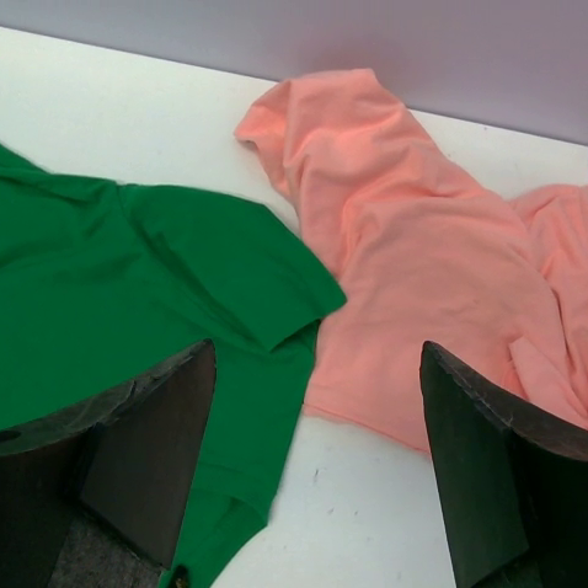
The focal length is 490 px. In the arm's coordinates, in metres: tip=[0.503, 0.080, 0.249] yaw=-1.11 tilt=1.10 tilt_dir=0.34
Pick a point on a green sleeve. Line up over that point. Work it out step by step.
Green sleeve: at (238, 271)
Spot straight below the gripper: (260, 379)
Gap right in the image ~ -0.020 m
Gap up in the image ~ 0.081 m
Image right, in the arm's axes = (cos(yaw), sin(yaw)) = (cos(-1.11), sin(-1.11)) = (0.445, -0.896)
Image up, in the arm's axes = (-sin(yaw), cos(yaw)) = (0.896, 0.445)
Move = gap right * image right + gap up * image up = -0.020 * (0.445, -0.896) + 0.081 * (0.896, 0.445) = (0.064, 0.054) m
Target = tip + move = (0.503, 0.080) + (0.064, 0.054) = (0.567, 0.134) m
Distance to move = sqrt(0.064**2 + 0.054**2) = 0.084 m
Lined up already (within 0.02 m)? 0.084 >= 0.02, so no
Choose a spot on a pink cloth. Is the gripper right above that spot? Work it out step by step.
Pink cloth: at (422, 246)
Spot straight below the gripper: (260, 379)
Gap right in the image ~ 0.128 m
Gap up in the image ~ 0.109 m
Image right, in the arm's axes = (cos(yaw), sin(yaw)) = (cos(-1.11), sin(-1.11)) = (0.445, -0.896)
Image up, in the arm's axes = (-sin(yaw), cos(yaw)) = (0.896, 0.445)
Move = gap right * image right + gap up * image up = 0.128 * (0.445, -0.896) + 0.109 * (0.896, 0.445) = (0.155, -0.066) m
Target = tip + move = (0.503, 0.080) + (0.155, -0.066) = (0.658, 0.014) m
Distance to move = sqrt(0.155**2 + (-0.066)**2) = 0.168 m
Lined up (within 0.02 m)? 0.168 >= 0.02, so no
